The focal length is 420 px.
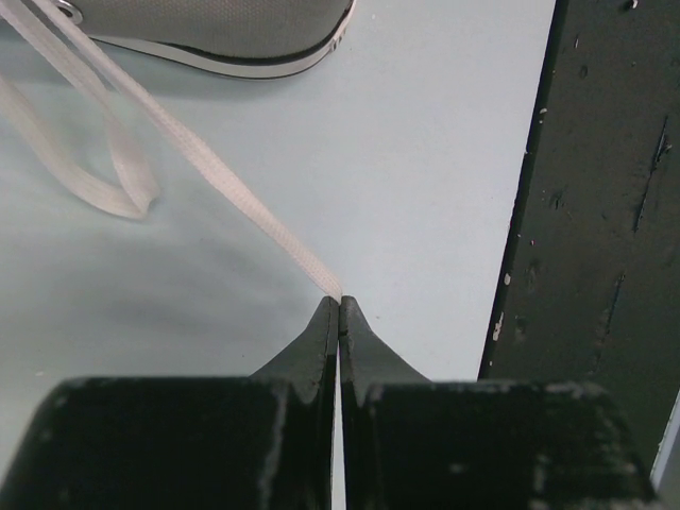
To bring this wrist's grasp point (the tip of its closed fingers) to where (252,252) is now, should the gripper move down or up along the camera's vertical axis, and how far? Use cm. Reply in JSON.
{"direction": "up", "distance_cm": 2.0}

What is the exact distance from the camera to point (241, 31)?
118 millimetres

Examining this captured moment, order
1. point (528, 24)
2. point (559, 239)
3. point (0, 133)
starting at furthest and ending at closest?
1. point (559, 239)
2. point (528, 24)
3. point (0, 133)

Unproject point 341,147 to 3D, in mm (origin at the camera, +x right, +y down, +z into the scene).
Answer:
(-1, -47, 176)

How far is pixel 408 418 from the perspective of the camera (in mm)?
33

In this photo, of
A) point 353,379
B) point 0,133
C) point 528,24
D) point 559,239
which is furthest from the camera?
point 559,239

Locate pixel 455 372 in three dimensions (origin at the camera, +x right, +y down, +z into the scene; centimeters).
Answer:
(5.8, 5.9, 21.4)

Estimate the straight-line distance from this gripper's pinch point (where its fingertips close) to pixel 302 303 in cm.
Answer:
4.5

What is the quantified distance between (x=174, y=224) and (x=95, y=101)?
0.176 ft

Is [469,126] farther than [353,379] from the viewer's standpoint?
Yes

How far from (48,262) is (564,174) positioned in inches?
9.06

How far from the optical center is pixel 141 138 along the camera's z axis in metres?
0.162

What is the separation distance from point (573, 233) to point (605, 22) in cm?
9.3

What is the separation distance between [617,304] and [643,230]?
4.0 cm

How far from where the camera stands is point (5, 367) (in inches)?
6.91

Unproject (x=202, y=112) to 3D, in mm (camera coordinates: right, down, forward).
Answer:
(-56, -58, 164)

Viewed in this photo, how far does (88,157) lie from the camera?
161 millimetres

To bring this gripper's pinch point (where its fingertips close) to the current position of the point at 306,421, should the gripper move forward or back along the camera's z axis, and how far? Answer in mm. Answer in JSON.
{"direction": "back", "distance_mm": 104}

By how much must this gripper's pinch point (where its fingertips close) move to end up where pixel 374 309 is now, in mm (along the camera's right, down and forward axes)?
(17, 7, 48)

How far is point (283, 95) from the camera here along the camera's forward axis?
0.167 meters

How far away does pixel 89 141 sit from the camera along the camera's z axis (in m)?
0.160

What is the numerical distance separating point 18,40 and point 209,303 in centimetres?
11.9

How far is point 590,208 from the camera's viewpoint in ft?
0.655

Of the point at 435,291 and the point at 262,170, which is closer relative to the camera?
the point at 262,170

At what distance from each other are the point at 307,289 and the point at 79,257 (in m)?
0.096

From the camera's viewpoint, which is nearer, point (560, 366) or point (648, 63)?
point (648, 63)

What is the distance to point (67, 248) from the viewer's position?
0.551 ft
